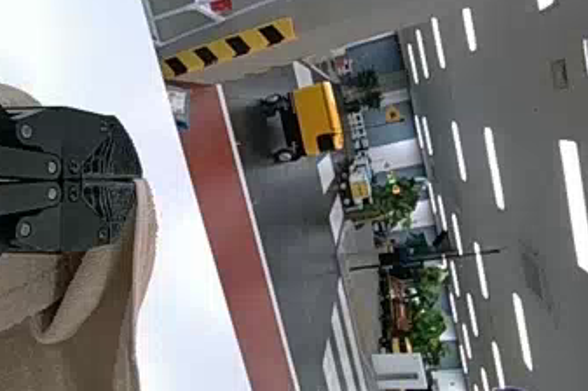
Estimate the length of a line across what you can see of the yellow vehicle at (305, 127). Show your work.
True size ≈ 70.0 cm
Edges: (297, 90), (312, 154)
Size in pixels = √((312 − 297)² + (154 − 90)²) = 66 px
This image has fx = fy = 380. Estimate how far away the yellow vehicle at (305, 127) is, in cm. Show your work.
Depth = focal length × true size / size in pixels = 380 × 70.0 / 66 = 403.0 cm
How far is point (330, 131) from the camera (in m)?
3.897
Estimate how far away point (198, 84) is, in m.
2.661
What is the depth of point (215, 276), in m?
0.602
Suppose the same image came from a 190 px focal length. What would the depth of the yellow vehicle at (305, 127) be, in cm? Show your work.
Depth = focal length × true size / size in pixels = 190 × 70.0 / 66 = 201.5 cm
